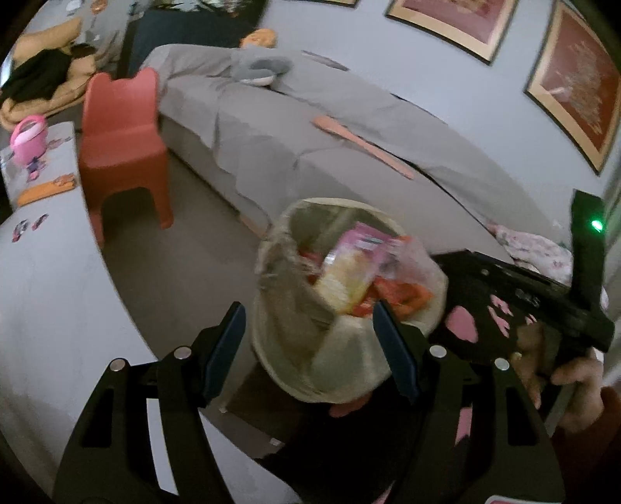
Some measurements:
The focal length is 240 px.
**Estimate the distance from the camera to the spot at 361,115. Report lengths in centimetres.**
105.4

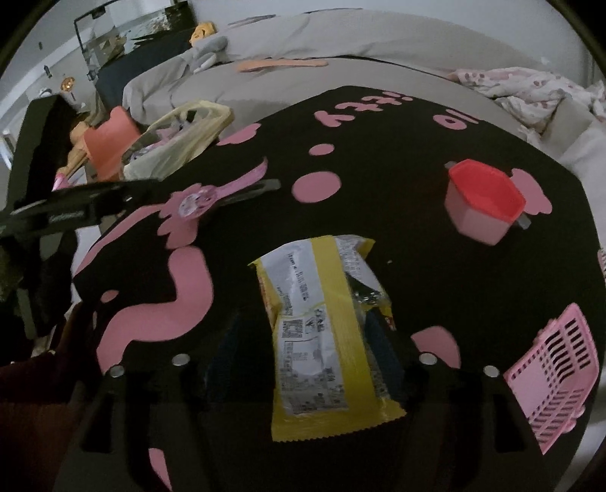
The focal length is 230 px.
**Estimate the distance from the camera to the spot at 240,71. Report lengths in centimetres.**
81.4

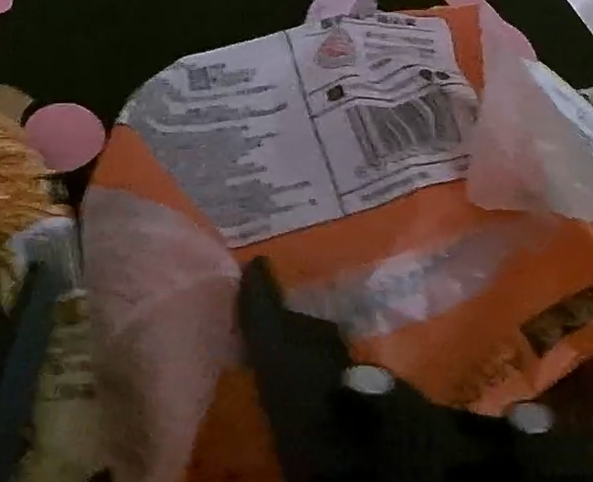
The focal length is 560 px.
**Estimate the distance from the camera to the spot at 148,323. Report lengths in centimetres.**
10.9

